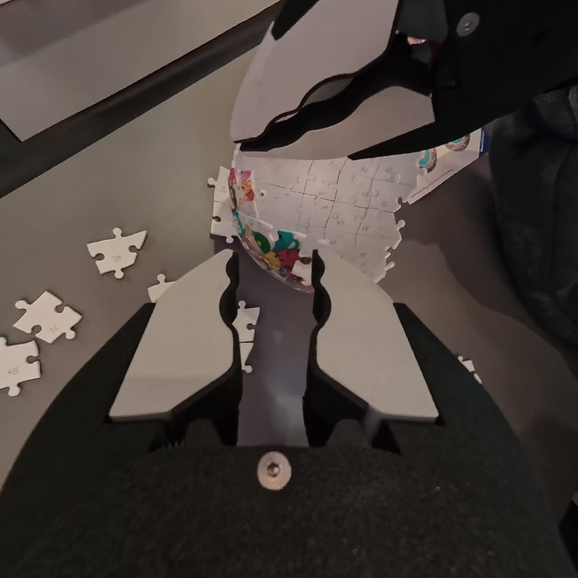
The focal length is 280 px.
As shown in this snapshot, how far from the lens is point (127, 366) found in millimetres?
71

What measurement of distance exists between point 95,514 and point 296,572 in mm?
31

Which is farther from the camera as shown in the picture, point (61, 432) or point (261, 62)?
point (261, 62)

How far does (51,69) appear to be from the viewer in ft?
0.629

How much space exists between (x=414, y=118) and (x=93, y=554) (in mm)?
155

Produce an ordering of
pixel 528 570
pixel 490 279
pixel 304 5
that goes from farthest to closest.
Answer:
pixel 490 279, pixel 304 5, pixel 528 570

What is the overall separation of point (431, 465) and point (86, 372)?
7.9cm

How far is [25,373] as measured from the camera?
0.595 feet

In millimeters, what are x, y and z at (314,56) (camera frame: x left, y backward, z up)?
(-9, -100, 86)

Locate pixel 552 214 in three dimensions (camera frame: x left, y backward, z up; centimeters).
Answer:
(-21.3, -23.7, 6.2)

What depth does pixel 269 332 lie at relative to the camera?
23.8 centimetres

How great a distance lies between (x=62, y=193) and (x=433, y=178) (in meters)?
0.336

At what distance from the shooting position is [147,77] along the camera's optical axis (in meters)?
0.213

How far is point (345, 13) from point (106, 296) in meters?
0.210

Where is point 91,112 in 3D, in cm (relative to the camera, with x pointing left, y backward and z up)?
(14.9, -19.9, 13.3)

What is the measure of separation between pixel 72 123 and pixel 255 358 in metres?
0.225

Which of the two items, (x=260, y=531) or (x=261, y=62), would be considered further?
(x=261, y=62)

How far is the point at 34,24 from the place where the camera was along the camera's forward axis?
0.189 meters

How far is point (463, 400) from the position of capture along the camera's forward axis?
0.221ft

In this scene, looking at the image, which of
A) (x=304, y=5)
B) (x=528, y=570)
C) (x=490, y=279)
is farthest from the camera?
(x=490, y=279)

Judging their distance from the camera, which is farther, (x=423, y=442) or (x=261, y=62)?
(x=261, y=62)

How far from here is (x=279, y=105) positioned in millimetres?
117

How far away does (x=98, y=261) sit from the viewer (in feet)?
0.645
